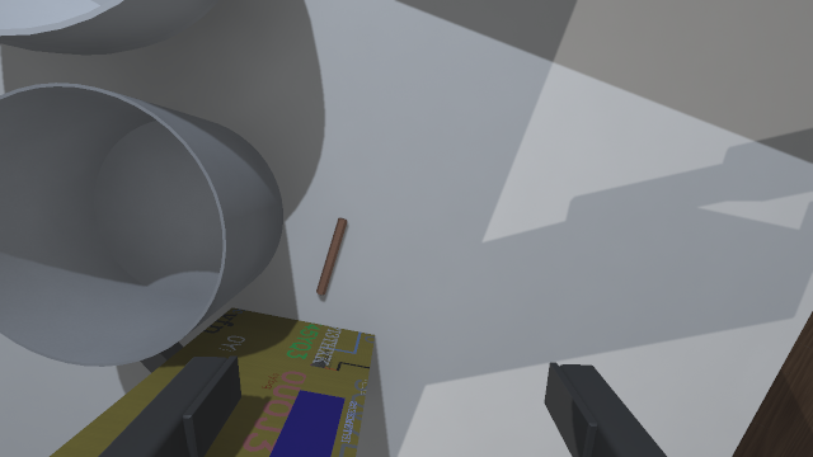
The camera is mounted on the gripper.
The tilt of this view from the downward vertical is 9 degrees.
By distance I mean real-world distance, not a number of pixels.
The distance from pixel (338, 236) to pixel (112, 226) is 12.0 cm.
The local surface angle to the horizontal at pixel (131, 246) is 0 degrees.
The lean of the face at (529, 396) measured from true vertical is 90 degrees.
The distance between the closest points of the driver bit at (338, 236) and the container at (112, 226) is 2.7 cm.
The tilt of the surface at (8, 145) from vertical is 1 degree.
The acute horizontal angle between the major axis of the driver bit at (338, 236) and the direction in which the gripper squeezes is 73 degrees.
